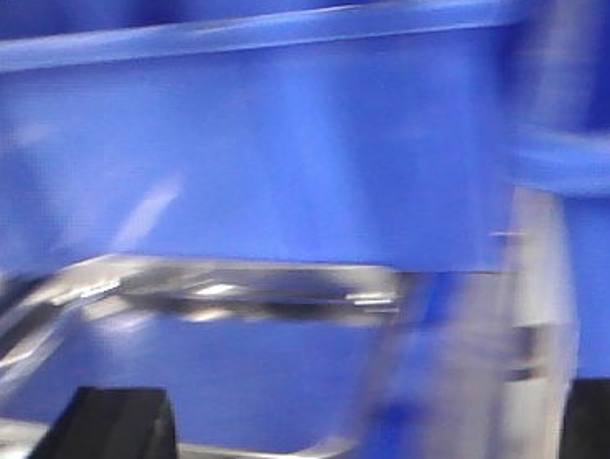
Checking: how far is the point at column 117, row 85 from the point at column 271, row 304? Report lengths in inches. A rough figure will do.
6 inches
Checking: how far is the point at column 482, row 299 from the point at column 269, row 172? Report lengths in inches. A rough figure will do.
6 inches
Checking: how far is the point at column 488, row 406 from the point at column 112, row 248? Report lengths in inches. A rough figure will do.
11 inches
